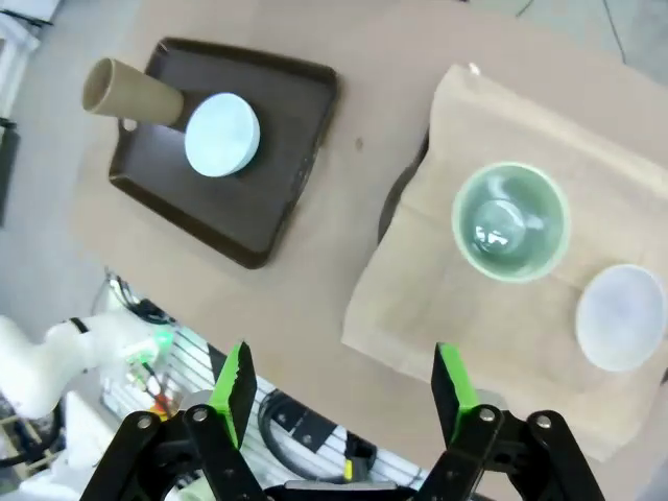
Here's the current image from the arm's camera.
Please determine how far apart the point at <232, 159> and the point at <408, 127> are.
Options: 444 millimeters | 225 millimeters | 114 millimeters
Answer: 225 millimeters
how far away is the point at <78, 25> from the camera in this shot
Options: 894 millimeters | 2046 millimeters | 1352 millimeters
Answer: 2046 millimeters
How far is it from the point at <472, 477> over to the point at <662, 354>?
Options: 126 millimeters | 840 millimeters | 446 millimeters | 237 millimeters
Answer: 446 millimeters
Along the viewing direction, how far away is the point at <408, 127>?
Options: 266 millimeters | 438 millimeters
Answer: 438 millimeters
Depth estimate for the point at <472, 477>, please.
Options: 163 millimeters | 112 millimeters | 77 millimeters
Answer: 77 millimeters
Judging by depth only, is the point at <149, 114> nearer to the viewer than the point at <662, 354>?
Options: No | Yes
Answer: No
